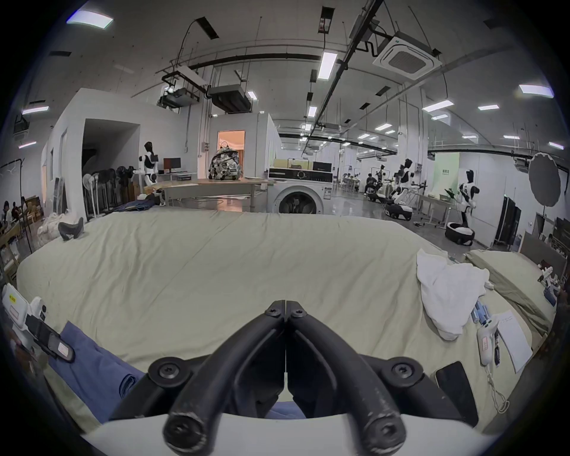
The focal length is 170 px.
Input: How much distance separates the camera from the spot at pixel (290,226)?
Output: about 75.8 centimetres
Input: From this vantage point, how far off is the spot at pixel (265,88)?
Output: about 582.0 centimetres
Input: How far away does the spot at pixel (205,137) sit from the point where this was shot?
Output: about 543.9 centimetres
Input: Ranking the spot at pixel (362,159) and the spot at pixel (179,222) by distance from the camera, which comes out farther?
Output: the spot at pixel (362,159)
